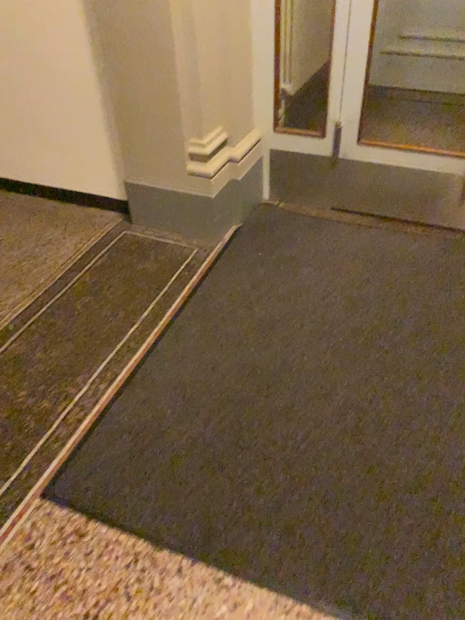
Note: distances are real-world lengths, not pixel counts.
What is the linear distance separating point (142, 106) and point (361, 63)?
3.49 feet

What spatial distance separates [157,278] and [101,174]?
78 centimetres

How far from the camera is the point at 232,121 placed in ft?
8.69

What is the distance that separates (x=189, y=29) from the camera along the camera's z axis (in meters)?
2.23

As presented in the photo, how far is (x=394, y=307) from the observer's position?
231cm

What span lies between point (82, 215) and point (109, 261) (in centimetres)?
53

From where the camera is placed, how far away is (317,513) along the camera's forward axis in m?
1.59

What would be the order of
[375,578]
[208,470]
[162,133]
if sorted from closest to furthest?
[375,578]
[208,470]
[162,133]

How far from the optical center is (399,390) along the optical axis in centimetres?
195

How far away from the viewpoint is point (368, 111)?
14.1ft

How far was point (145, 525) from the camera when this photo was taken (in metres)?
1.58

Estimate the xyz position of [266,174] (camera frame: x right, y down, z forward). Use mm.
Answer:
(204, -754, 3010)

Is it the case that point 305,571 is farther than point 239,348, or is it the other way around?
point 239,348

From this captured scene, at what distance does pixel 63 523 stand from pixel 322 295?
1.43m

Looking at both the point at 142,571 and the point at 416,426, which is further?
the point at 416,426

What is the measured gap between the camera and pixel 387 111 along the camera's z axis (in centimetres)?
430

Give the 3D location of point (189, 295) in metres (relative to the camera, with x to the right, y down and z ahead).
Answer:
(-0.20, -0.04, 2.42)

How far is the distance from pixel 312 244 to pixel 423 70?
2.69m

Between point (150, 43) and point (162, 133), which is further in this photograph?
point (162, 133)

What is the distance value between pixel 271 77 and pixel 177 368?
1.63 metres

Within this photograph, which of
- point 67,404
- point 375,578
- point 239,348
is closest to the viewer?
point 375,578

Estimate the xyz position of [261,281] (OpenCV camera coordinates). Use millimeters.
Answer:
(146, -109, 2492)

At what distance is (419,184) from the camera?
2.73m
